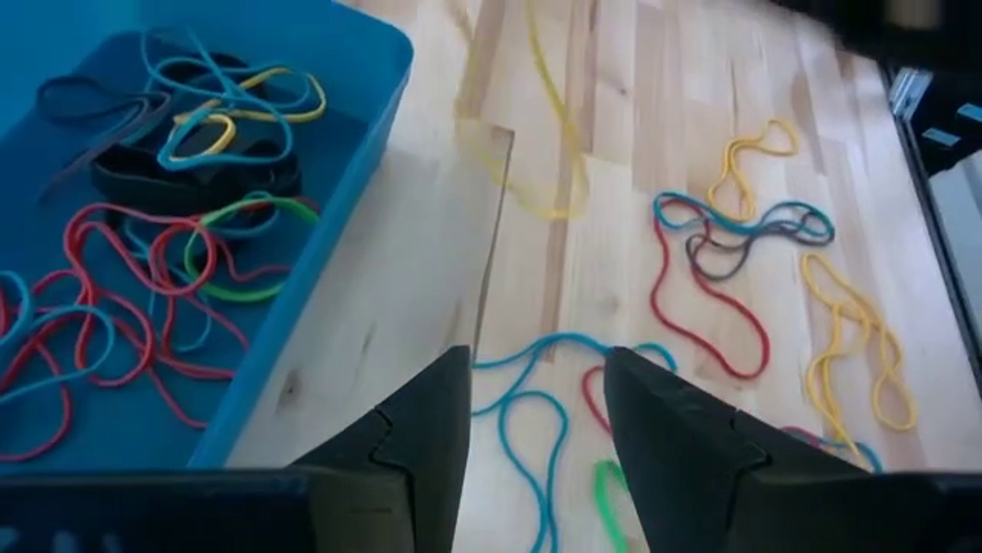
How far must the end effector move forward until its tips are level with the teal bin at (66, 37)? 19.2 cm
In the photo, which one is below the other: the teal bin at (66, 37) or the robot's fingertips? the robot's fingertips
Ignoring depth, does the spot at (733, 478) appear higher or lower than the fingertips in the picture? lower
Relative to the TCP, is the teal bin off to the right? no
